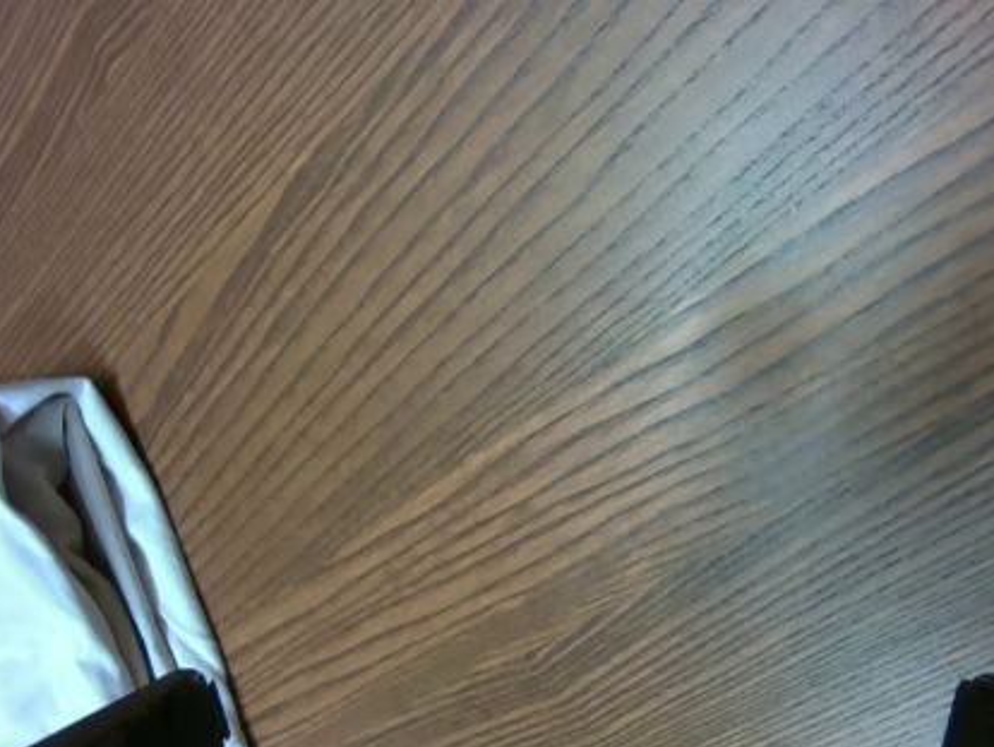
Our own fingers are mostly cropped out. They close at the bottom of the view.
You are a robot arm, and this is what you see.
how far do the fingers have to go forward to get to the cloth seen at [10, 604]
Along where the gripper points, the separation between its tips and the cloth is 20.3cm.
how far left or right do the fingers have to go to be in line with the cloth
The sideways correction needed to align the end effector with the cloth is 25.4cm left.
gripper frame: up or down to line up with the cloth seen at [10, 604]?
For pointing at the cloth seen at [10, 604], the required vertical shift in gripper coordinates is down.
